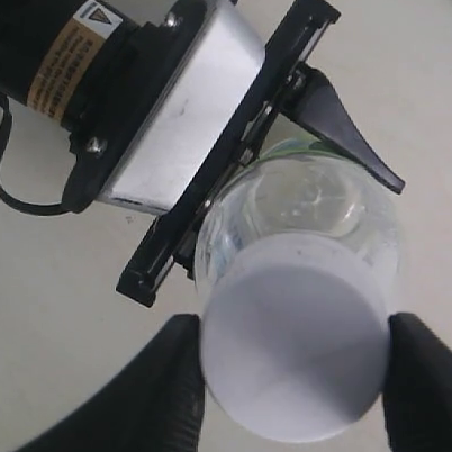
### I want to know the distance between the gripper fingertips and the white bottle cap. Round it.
2 centimetres

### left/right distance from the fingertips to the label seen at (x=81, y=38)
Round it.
left: 9 centimetres

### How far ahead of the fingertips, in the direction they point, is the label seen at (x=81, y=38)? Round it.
14 centimetres

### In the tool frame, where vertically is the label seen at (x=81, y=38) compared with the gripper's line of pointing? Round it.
up: 6 centimetres

